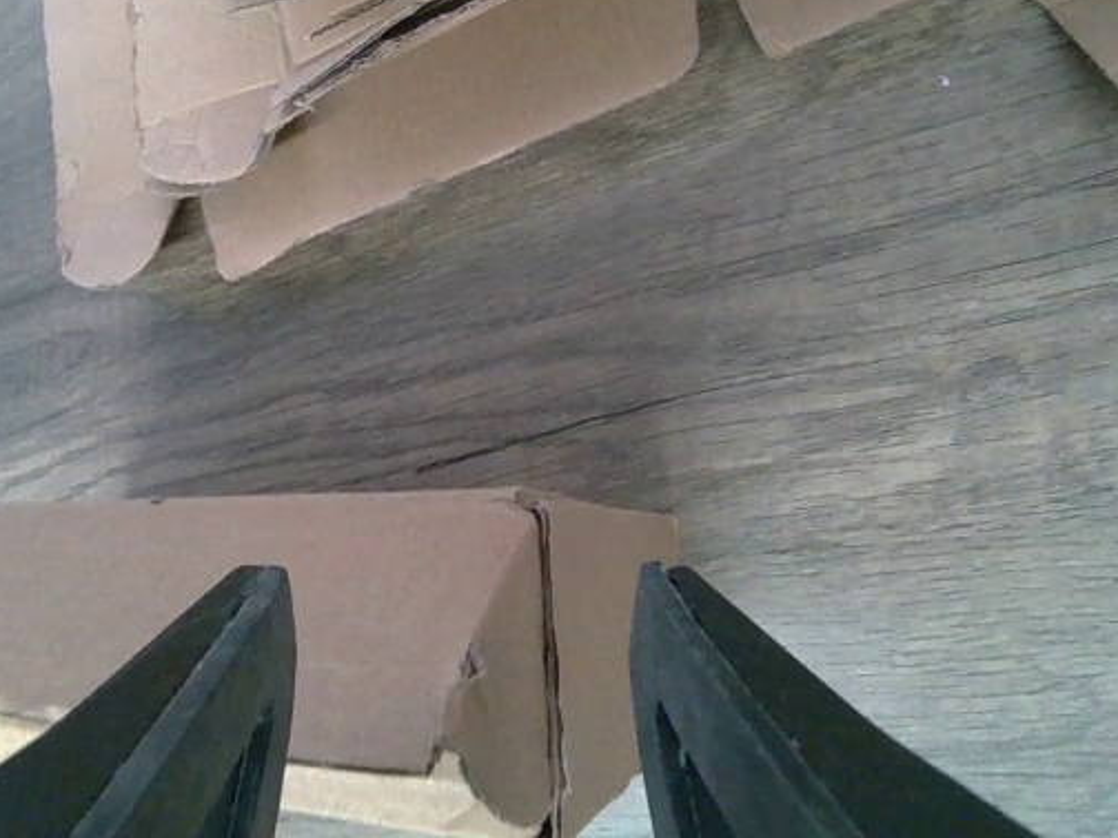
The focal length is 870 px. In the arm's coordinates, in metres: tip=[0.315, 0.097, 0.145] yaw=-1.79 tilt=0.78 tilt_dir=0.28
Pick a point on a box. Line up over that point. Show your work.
Box: pixel (460, 615)
Where the gripper would land: (613, 578)
Offset right in the picture ≈ -0.011 m
Offset up in the picture ≈ -0.002 m
Picture right, in the arm's axes = (cos(yaw), sin(yaw)) = (cos(-1.79), sin(-1.79)) = (-0.217, -0.976)
Picture up, in the arm's axes = (-sin(yaw), cos(yaw)) = (0.976, -0.217)
Move = offset right * picture right + offset up * picture up = -0.011 * (-0.217, -0.976) + (-0.002) * (0.976, -0.217) = (0.000, 0.011) m
New position = tip + move = (0.315, 0.097) + (0.000, 0.011) = (0.315, 0.108) m
Length of the move = sqrt(0.000^2 + 0.011^2) = 0.011 m
Already lined up (within 0.02 m)? 0.011 < 0.02, so yes
